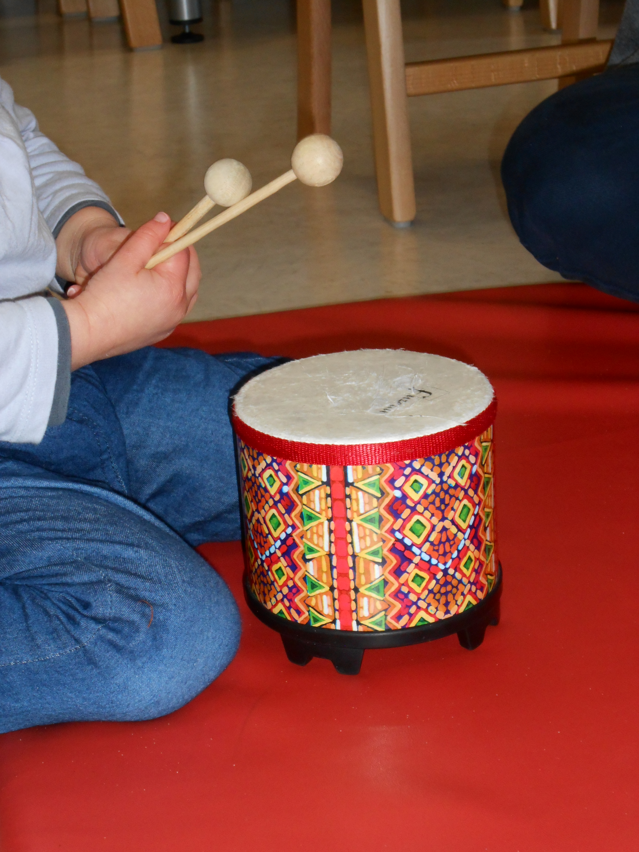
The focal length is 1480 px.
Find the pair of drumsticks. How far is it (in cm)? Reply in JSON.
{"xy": [238, 194], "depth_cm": 117.6}
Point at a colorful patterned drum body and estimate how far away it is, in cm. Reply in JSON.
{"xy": [369, 503], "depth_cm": 113.9}
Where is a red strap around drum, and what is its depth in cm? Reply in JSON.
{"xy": [364, 450], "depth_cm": 111.3}
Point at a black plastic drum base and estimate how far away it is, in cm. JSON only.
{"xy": [356, 644], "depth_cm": 118.1}
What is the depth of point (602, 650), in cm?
122.2
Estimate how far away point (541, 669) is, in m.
1.204
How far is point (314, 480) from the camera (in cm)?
113.9
